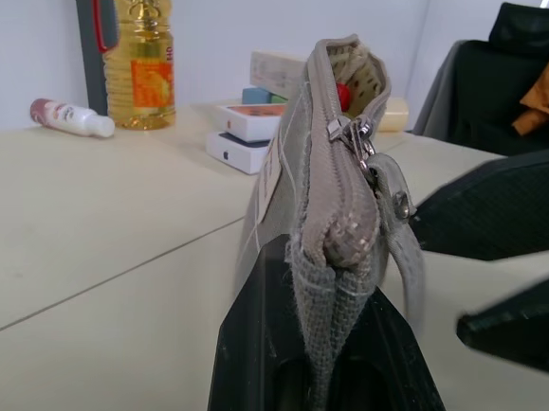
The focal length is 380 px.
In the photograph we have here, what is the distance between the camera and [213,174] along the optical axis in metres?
0.41

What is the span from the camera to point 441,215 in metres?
0.12

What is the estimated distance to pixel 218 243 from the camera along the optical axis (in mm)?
280

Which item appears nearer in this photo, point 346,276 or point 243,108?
point 346,276

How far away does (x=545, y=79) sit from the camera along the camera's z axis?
117.8cm

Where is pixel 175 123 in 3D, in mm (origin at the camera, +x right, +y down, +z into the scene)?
(-155, -129, 591)

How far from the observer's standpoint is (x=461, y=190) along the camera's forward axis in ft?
0.37

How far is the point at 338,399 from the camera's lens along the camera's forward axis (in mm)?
61

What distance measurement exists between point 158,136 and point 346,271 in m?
0.50

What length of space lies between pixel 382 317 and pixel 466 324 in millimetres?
48

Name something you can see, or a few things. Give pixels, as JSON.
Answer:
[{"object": "red marker", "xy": [342, 93]}]

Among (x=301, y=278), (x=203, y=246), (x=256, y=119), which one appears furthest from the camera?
(x=256, y=119)

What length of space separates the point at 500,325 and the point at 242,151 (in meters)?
0.35

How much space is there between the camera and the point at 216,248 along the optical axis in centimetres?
27.5

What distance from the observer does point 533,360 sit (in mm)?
98

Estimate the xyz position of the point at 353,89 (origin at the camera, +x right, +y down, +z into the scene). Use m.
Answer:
(0.030, -0.045, 0.147)

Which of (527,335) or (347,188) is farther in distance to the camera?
(527,335)

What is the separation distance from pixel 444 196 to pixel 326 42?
80 millimetres
